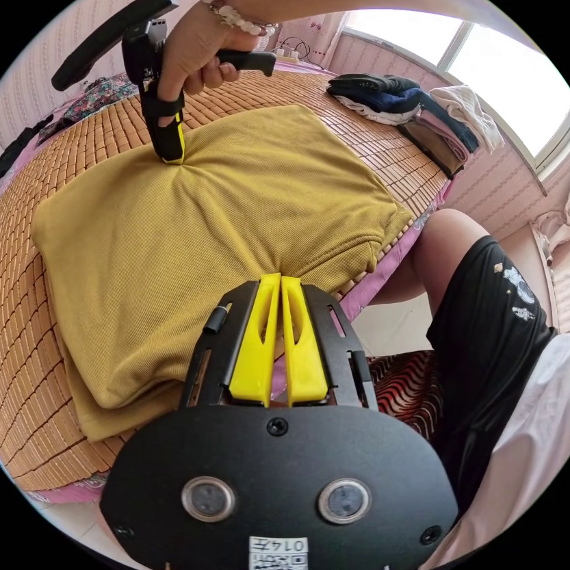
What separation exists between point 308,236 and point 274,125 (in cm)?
17.6

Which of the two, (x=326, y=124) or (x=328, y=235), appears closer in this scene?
(x=328, y=235)

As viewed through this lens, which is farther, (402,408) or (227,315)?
(402,408)

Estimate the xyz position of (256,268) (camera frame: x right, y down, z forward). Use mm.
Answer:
(-22, -13, 146)

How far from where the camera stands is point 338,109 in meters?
0.35

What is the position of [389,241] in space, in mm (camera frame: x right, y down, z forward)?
(123, -50, 203)

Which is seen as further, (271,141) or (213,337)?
(271,141)

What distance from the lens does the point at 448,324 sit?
0.658ft

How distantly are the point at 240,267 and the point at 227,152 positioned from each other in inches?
5.49

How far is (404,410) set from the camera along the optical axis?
19.5 centimetres

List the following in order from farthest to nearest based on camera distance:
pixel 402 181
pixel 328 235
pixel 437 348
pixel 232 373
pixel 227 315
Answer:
1. pixel 402 181
2. pixel 437 348
3. pixel 328 235
4. pixel 227 315
5. pixel 232 373

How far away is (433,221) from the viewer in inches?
10.55

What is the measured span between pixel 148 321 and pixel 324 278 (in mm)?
137

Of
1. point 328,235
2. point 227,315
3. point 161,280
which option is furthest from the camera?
point 328,235

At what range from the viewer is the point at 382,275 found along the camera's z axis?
0.723ft

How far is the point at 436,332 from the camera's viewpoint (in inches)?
8.63

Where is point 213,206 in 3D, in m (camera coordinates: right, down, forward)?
(-0.062, -0.067, 0.151)

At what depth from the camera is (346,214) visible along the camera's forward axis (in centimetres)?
17.3

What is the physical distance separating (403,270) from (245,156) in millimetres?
334

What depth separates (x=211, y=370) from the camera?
6.6cm

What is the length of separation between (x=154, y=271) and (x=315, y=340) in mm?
123

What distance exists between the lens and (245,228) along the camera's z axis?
0.506 ft

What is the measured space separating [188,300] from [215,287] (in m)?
0.02
